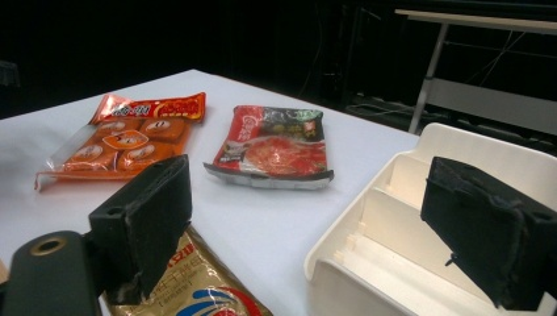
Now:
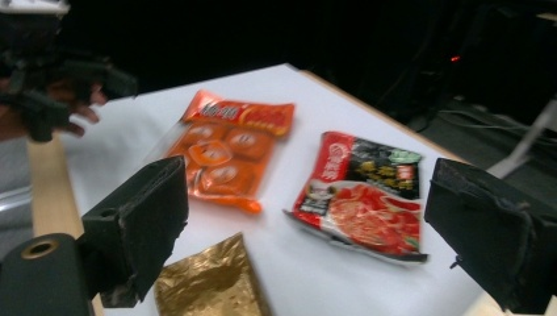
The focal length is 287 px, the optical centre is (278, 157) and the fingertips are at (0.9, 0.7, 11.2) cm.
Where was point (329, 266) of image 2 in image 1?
[255, 204]
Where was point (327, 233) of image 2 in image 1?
[247, 174]
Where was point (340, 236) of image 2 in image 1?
[258, 173]
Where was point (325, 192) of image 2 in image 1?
[241, 148]
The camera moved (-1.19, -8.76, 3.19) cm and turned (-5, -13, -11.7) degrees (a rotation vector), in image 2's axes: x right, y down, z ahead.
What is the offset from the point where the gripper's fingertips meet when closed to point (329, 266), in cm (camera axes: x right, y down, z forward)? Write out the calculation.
Match in image 1: (255, 204)
Lens distortion: small
Corrected for the turn = (255, 204) rotated by (5, 13, 11.7) degrees = (313, 180)
Parallax in y = 180 − 266 = -86 px
Pixels from centre = 180 − 157 = 23 px
Depth = (focal length × move down − pixels from centre × move ahead) / parallax = (287 × (-8.76) − 23 × 3.19) / (-86) = (-2514.12 − 73.37) / (-86) = -2587.49 / (-86) = 30.1 cm
Right of the camera = (x − centre x) × depth / focal length = (329 − 278) × 30.1 / 287 = 5.3 cm
Down from the camera = (y − centre y) × depth / focal length = (266 − 157) × 30.1 / 287 = 11.4 cm
Offset = (right, down, depth) − fingertips = (5.3, 11.4, 30.1) − (0.9, 0.7, 11.2) = (4.4, 10.7, 18.9) cm
Between the fingers? no
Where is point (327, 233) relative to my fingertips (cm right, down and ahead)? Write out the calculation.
Match in image 1: (247, 174)
Lens distortion: small
Corrected for the turn = (247, 174) rotated by (5, 13, 11.7) degrees = (312, 149)
Parallax in y = 149 − 233 = -84 px
Pixels from centre = 149 − 157 = -8 px
Depth = (focal length × move down − pixels from centre × move ahead) / parallax = (287 × (-8.76) − (-8) × 3.19) / (-84) = (-2514.12 − (-25.52)) / (-84) = -2488.6 / (-84) = 29.6 cm
Right of the camera = (x − centre x) × depth / focal length = (327 − 278) × 29.6 / 287 = 5.1 cm
Down from the camera = (y − centre y) × depth / focal length = (233 − 157) × 29.6 / 287 = 7.8 cm
Offset = (right, down, depth) − fingertips = (5.1, 7.8, 29.6) − (0.9, 0.7, 11.2) = (4.2, 7.1, 18.4) cm
Between the fingers? no
